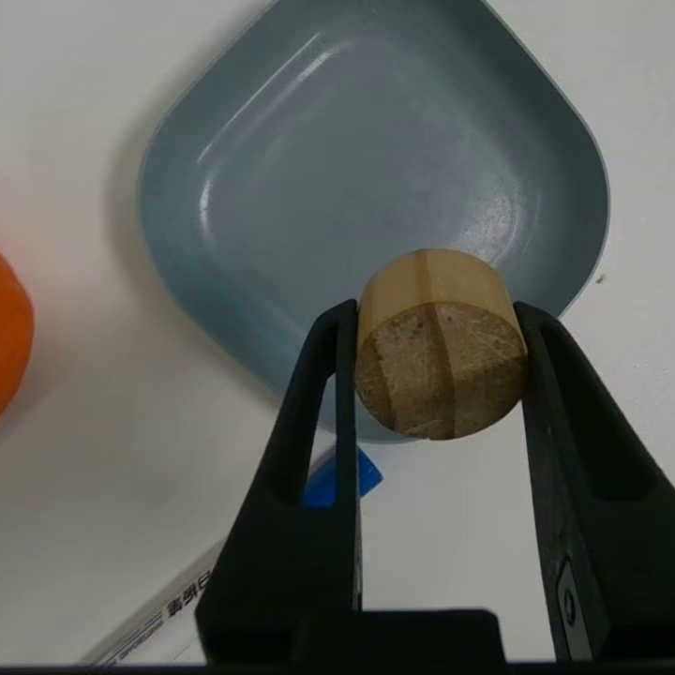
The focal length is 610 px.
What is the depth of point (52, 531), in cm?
20.4
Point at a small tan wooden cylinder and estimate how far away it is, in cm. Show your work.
Position in the image: (442, 350)
Opposite edges: (436, 438), (448, 251)
Apparent size = √((448 − 436)² + (438 − 251)²) = 187 px
Actual size ≈ 3.6 cm
Distance from the camera = focal length × actual size / apparent size = 610 × 3.6 / 187 = 11.7 cm
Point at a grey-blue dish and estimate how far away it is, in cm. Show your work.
Position in the image: (374, 137)
Opposite edges: (145, 235), (575, 113)
Apparent size = √((575 − 145)² + (235 − 113)²) = 447 px
Actual size ≈ 14.6 cm
Distance from the camera = focal length × actual size / apparent size = 610 × 14.6 / 447 = 19.9 cm
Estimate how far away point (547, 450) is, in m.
0.093
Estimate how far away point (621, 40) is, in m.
0.226
